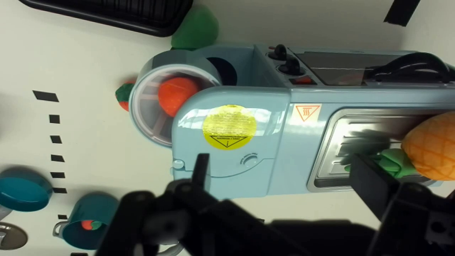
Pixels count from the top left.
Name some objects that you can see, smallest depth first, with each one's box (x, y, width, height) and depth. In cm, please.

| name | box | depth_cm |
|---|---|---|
| red plush ball | [158, 78, 41, 39] | 29.9 |
| light blue breakfast machine | [129, 45, 326, 153] | 31.7 |
| orange plush pineapple | [401, 112, 54, 69] | 32.0 |
| green plush toy | [344, 149, 73, 29] | 35.4 |
| green plush toy | [171, 5, 48, 45] | 39.2 |
| red green plush strawberry | [116, 81, 19, 30] | 45.5 |
| red green plush strawberry | [81, 220, 21, 10] | 62.8 |

